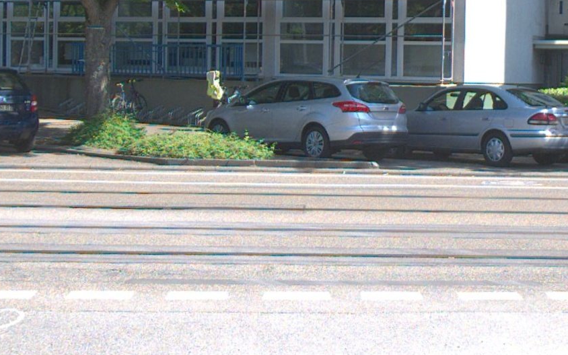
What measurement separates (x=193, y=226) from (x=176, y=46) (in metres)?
18.7

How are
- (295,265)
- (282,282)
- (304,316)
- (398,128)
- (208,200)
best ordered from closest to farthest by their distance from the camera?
(304,316)
(282,282)
(295,265)
(208,200)
(398,128)

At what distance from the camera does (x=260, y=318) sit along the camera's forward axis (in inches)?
293

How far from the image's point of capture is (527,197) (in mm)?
14008

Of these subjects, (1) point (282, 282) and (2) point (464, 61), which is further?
(2) point (464, 61)

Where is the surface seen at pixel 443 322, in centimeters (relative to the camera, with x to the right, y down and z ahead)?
(106, 91, 721)

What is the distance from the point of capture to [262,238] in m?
10.4

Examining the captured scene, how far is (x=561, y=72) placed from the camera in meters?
33.9

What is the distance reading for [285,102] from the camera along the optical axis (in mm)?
20151

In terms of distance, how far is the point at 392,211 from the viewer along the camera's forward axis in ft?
40.9

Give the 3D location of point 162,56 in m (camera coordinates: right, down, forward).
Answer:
(-3.27, -3.10, 29.69)

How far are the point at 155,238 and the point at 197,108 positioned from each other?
1887 cm

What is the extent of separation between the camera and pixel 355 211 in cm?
1255

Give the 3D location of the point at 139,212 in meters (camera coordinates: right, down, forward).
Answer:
(-1.57, 0.36, 12.17)

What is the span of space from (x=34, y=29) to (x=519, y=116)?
733 inches

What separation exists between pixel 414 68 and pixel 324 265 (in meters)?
19.6

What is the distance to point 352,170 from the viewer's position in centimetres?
1797

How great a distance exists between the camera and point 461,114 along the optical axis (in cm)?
1995

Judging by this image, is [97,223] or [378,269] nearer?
[378,269]

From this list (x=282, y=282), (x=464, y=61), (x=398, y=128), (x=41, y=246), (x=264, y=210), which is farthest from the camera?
(x=464, y=61)

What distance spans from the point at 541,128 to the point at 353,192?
18.5 ft

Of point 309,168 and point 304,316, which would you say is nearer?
point 304,316

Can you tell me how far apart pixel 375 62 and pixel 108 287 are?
68.2 feet
